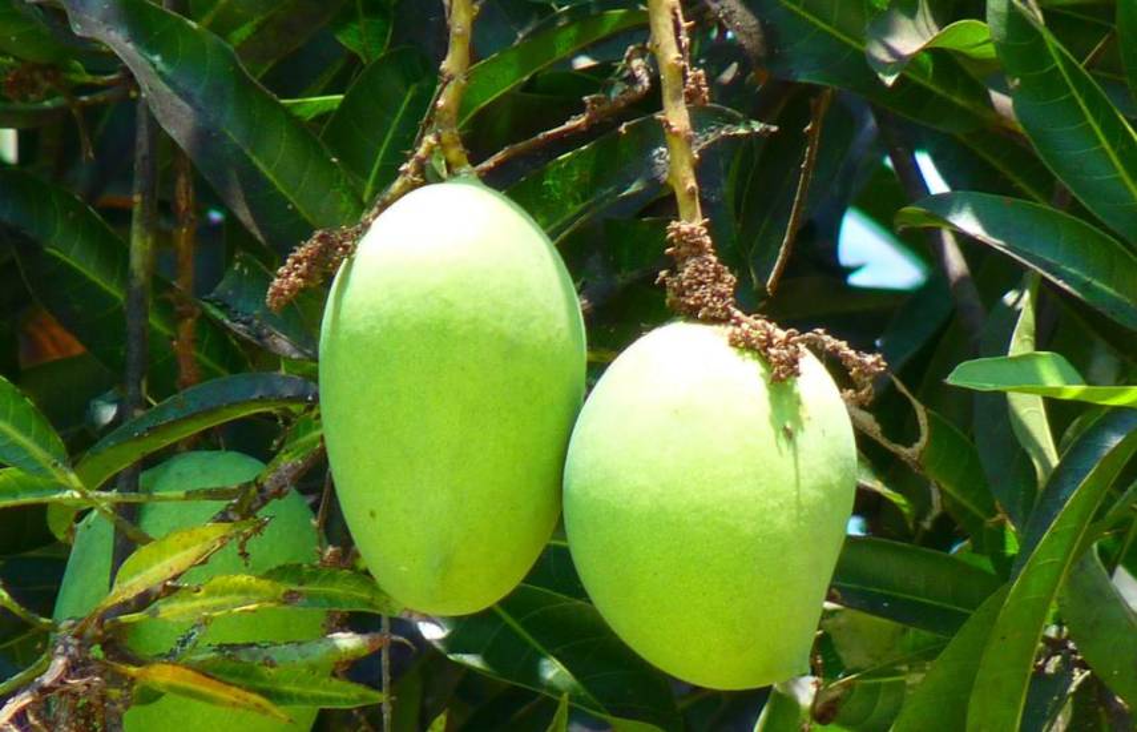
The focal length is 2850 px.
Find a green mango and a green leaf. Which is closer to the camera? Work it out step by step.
Green mango: at (451, 394), depth ≈ 71.0 cm
Green leaf: at (612, 169), depth ≈ 86.7 cm
Depths: 71.0 < 86.7
Closer to the camera: green mango
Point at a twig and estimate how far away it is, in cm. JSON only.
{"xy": [138, 300], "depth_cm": 90.2}
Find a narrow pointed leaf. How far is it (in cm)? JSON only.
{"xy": [193, 418], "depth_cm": 84.3}
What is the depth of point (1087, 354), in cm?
108.3
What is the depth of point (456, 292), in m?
0.716
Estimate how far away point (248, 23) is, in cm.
98.0
